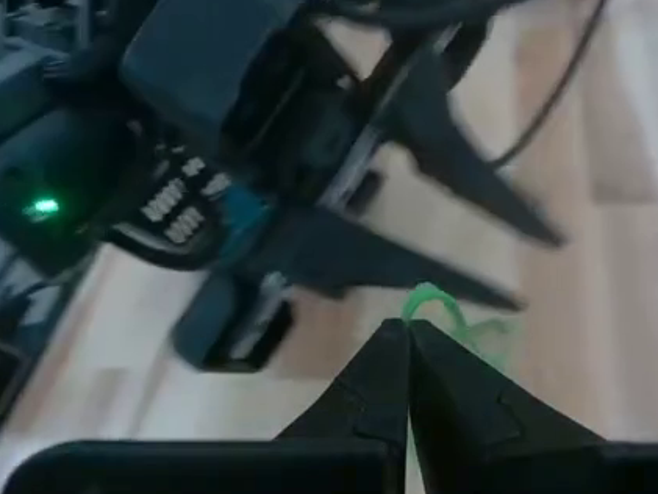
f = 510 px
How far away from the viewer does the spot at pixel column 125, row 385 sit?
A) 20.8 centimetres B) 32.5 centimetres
B

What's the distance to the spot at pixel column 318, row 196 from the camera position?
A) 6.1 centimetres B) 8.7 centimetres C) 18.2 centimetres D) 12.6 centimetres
C

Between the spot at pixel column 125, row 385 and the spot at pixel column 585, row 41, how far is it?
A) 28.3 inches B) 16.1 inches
B

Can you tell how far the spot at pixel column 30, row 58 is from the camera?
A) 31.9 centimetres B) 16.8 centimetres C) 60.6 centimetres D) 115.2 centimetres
B

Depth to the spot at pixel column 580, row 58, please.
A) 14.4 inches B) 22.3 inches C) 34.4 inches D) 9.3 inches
A

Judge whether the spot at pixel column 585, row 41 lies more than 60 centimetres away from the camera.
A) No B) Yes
A

